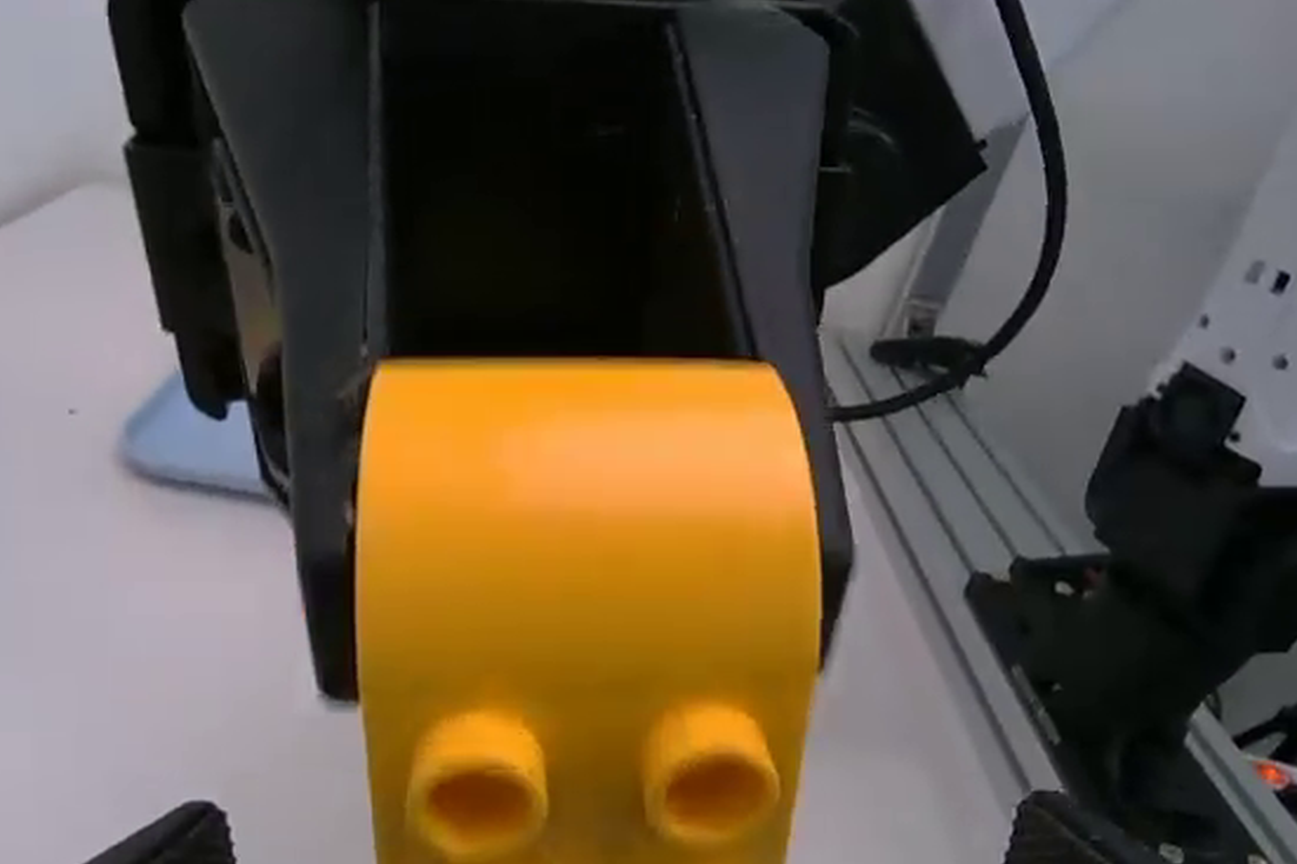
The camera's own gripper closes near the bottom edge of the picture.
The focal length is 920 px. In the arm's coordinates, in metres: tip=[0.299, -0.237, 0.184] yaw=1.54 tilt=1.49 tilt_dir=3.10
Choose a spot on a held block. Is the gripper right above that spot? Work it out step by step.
Held block: at (587, 533)
Spot straight below the gripper: (622, 848)
Error right in the picture ≈ -0.010 m
Error up in the picture ≈ -0.011 m, after correcting for the viewing angle (in raw pixels, the point is above the landing spot)
Picture right, in the arm's axes = (cos(yaw), sin(yaw)) = (cos(1.54), sin(1.54)) = (0.031, 1.000)
Picture up, in the arm's axes = (-sin(yaw), cos(yaw)) = (-1.000, 0.031)
Move = error right * picture right + error up * picture up = -0.010 * (0.031, 1.000) + (-0.011) * (-1.000, 0.031) = (0.011, -0.010) m
New position = tip + move = (0.299, -0.237) + (0.011, -0.010) = (0.310, -0.247) m
Length of the move = sqrt(0.011^2 + (-0.010)^2) = 0.015 m
Lined up (within 0.02 m)? 0.015 < 0.02, so yes
